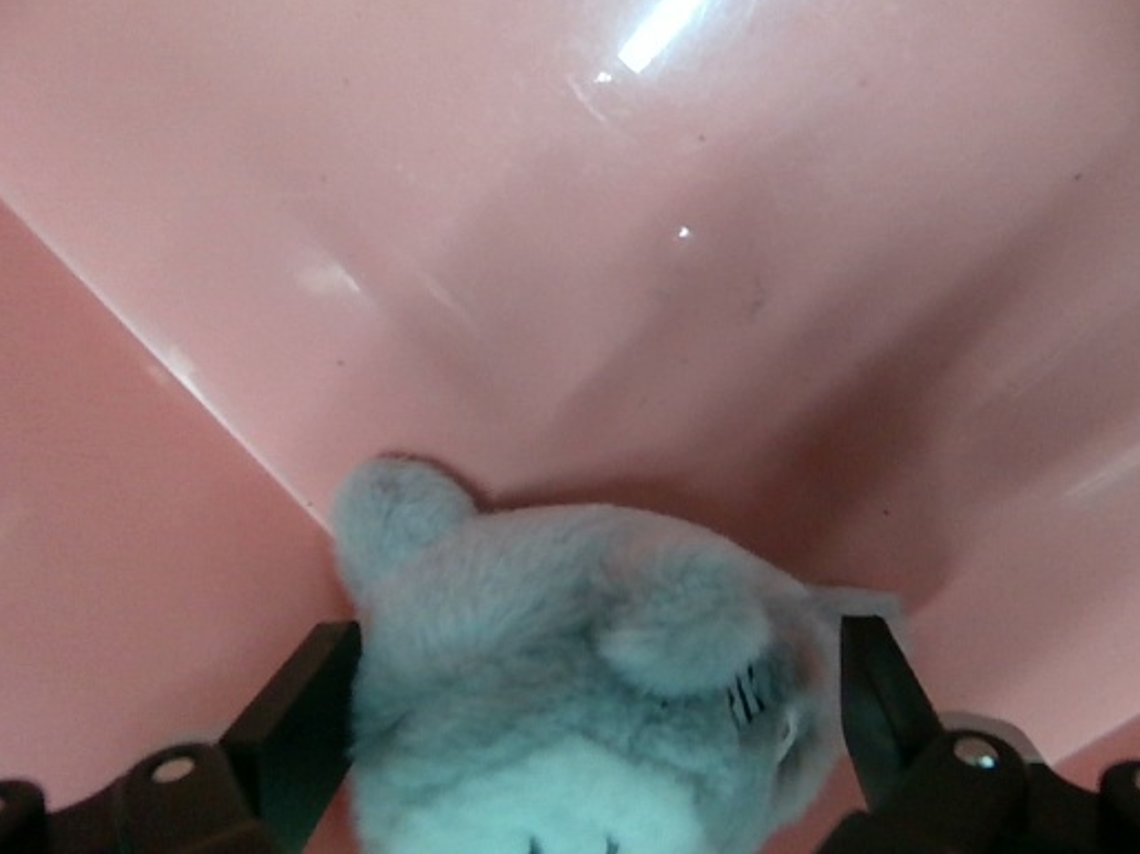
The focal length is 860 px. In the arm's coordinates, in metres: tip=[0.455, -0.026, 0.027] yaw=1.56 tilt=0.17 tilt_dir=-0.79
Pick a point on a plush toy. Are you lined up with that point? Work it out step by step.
Plush toy: at (592, 678)
Where the gripper would land: (601, 638)
Offset right in the picture ≈ 0.005 m
Offset up in the picture ≈ 0.016 m (as if seen from straight overhead; perspective puts the point's pixel below the landing spot)
Picture right, in the arm's axes = (cos(yaw), sin(yaw)) = (cos(1.56), sin(1.56)) = (0.011, 1.000)
Picture up, in the arm's axes = (-sin(yaw), cos(yaw)) = (-1.000, 0.011)
Move = offset right × picture right + offset up × picture up = 0.005 × (0.011, 1.000) + 0.016 × (-1.000, 0.011) = (-0.016, 0.005) m
New position = tip + move = (0.455, -0.026) + (-0.016, 0.005) = (0.439, -0.021) m
Distance to move = √((-0.016)² + 0.005²) = 0.017 m
Lined up (within 0.02 m)? 0.017 < 0.02, so yes
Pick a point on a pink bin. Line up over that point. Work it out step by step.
Pink bin: at (833, 178)
Where the gripper would land: (601, 638)
Offset right in the picture ≈ 0.043 m
Offset up in the picture ≈ 0.085 m
Picture right, in the arm's axes = (cos(yaw), sin(yaw)) = (cos(1.56), sin(1.56)) = (0.011, 1.000)
Picture up, in the arm's axes = (-sin(yaw), cos(yaw)) = (-1.000, 0.011)
Move = offset right × picture right + offset up × picture up = 0.043 × (0.011, 1.000) + 0.085 × (-1.000, 0.011) = (-0.085, 0.044) m
New position = tip + move = (0.455, -0.026) + (-0.085, 0.044) = (0.370, 0.018) m
Distance to move = √((-0.085)² + 0.044²) = 0.096 m
Lined up to begin with (within 0.02 m)? 0.096 ≥ 0.02, so no
